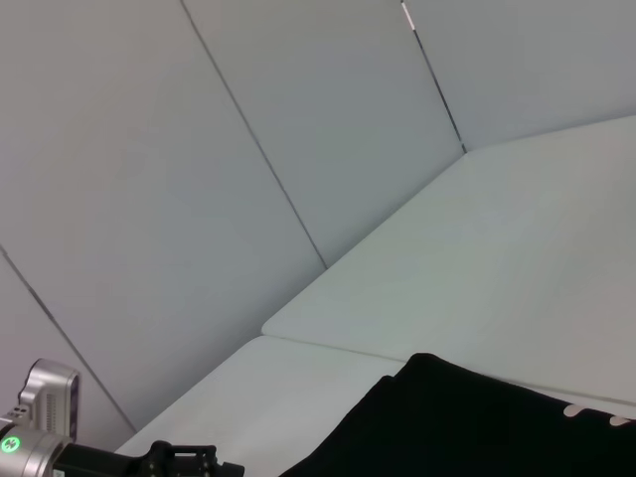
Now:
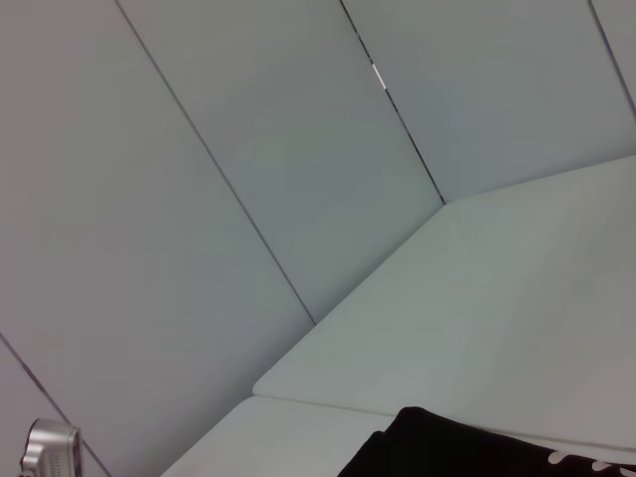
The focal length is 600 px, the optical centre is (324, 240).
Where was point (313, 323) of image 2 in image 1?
[324, 267]
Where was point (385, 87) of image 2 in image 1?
[413, 28]
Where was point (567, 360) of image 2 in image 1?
[588, 314]
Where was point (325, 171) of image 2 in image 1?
[344, 111]
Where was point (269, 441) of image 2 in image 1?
[277, 380]
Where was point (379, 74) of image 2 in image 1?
[408, 13]
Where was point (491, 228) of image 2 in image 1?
[513, 178]
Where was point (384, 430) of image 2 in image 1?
[393, 375]
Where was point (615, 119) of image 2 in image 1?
out of view
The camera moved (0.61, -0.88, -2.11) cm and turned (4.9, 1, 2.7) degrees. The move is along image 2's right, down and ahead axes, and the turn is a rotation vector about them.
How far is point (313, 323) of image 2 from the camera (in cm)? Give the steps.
Match in image 1: (324, 267)
Lens distortion: small
With the camera's turn undone = (324, 267) rotated by (-4.9, -1, -2.7) degrees = (316, 319)
Shift in y = 319 - 323 = -4 px, too small to triangulate
Estimated depth ~ 103.5 cm
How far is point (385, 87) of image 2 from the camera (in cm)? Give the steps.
Match in image 1: (413, 28)
Lens distortion: small
With the camera's turn undone = (413, 28) rotated by (-4.9, -1, -2.7) degrees = (392, 81)
Shift in x = 392 - 385 = 7 px, too small to triangulate
Estimated depth ~ 112.3 cm
